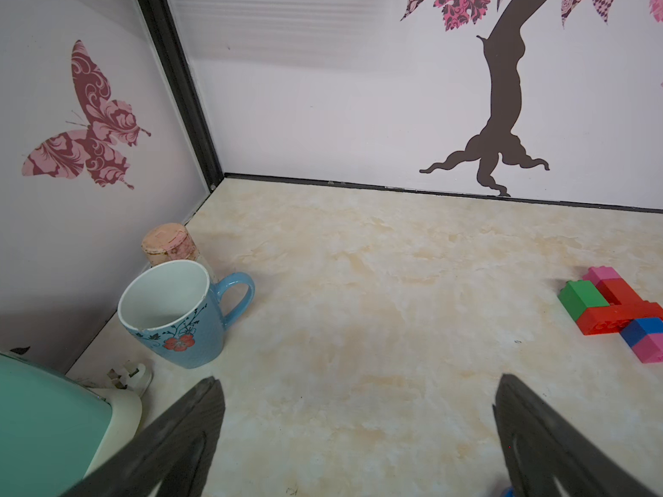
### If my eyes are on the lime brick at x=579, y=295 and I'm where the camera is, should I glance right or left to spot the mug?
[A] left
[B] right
[A]

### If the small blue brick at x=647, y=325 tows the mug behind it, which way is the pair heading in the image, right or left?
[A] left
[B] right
[B]

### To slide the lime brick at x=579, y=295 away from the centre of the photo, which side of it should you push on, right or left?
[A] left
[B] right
[A]

